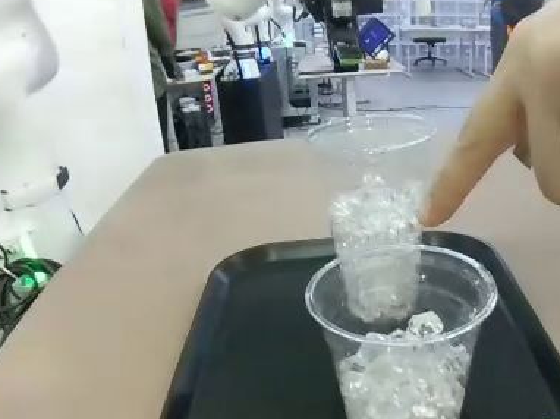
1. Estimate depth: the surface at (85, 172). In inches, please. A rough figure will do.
72 in
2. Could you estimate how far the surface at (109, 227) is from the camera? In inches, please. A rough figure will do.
26 in
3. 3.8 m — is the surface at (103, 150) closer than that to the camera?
yes
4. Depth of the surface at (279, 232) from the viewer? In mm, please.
580 mm
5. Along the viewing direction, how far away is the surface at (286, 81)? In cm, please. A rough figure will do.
379 cm
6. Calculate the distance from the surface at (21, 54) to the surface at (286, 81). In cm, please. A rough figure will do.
319 cm
